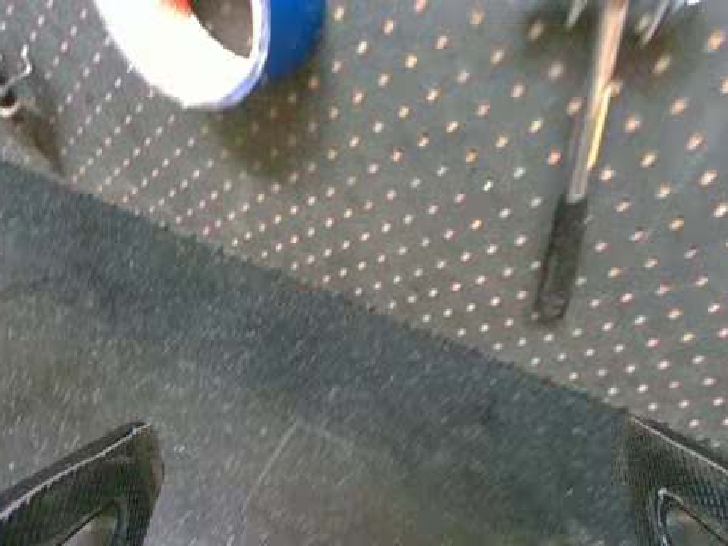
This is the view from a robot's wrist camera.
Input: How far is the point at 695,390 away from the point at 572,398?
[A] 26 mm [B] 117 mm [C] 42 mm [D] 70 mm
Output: [D] 70 mm
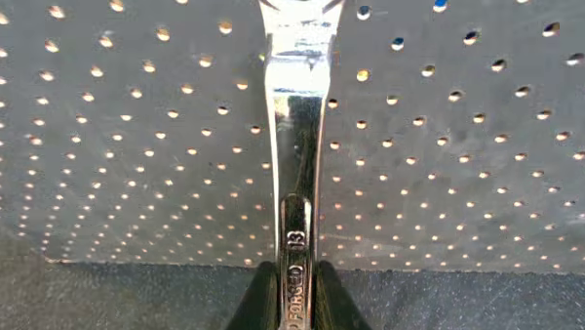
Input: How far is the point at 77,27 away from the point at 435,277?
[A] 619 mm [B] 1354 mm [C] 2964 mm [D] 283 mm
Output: [D] 283 mm
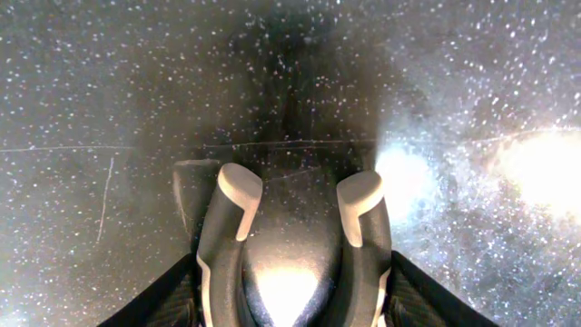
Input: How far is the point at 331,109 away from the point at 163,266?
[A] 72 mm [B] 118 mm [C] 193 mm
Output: [A] 72 mm
